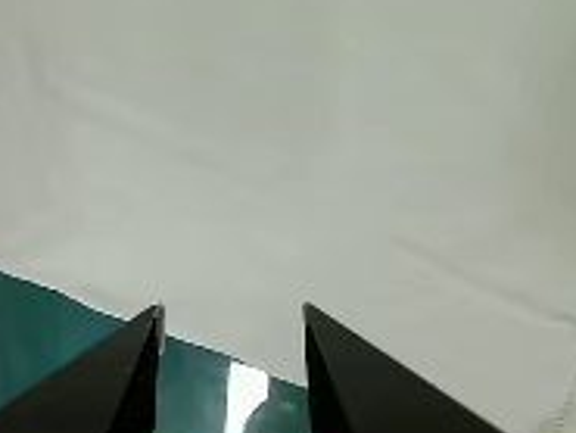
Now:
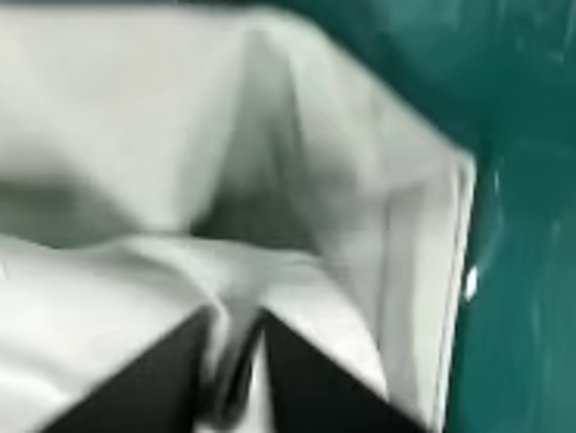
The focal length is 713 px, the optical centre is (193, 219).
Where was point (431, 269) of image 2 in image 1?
out of view
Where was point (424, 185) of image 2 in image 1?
out of view
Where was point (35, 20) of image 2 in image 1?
out of view
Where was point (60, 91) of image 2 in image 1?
out of view
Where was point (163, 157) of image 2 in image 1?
out of view
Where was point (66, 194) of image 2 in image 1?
out of view
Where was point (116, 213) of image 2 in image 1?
out of view
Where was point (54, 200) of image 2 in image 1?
out of view
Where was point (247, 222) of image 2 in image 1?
out of view
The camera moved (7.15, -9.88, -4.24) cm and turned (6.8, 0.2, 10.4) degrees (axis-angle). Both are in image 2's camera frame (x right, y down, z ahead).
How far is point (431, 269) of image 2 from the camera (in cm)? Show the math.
Match in image 1: out of view, so can't triangulate
Depth by eye: about 25.1 cm
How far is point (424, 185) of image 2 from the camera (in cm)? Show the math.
Match in image 1: out of view, so can't triangulate
Depth by eye: about 24.1 cm
